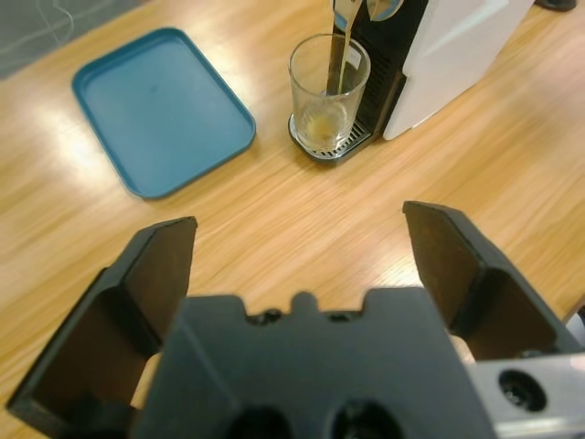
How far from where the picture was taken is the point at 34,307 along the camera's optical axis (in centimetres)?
27.9

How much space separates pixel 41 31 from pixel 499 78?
2184 mm

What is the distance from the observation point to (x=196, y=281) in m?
0.290

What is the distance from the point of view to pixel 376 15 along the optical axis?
20.2cm

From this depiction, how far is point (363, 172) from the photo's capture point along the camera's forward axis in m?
0.329

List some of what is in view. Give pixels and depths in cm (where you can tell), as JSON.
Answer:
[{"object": "tray", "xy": [160, 104], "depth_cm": 35.3}, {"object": "glass", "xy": [329, 91]}, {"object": "pale brown coffee", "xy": [322, 123], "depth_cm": 26.7}]

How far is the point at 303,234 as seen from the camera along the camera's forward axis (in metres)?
0.305

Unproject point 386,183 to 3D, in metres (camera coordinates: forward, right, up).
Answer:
(0.325, 0.105, 0.064)

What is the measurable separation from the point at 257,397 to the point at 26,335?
1.197ft

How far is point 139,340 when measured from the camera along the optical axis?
0.081 metres

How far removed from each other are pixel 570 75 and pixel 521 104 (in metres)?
0.115

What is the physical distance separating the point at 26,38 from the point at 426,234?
7.525 ft

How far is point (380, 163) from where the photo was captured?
13.10 inches

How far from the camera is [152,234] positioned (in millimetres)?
90

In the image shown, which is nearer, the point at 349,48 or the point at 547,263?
the point at 349,48

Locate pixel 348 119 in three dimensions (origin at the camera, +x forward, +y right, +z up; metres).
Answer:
(0.270, 0.050, 0.117)

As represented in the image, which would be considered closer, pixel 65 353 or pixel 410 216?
pixel 65 353

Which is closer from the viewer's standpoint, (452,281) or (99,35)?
(452,281)
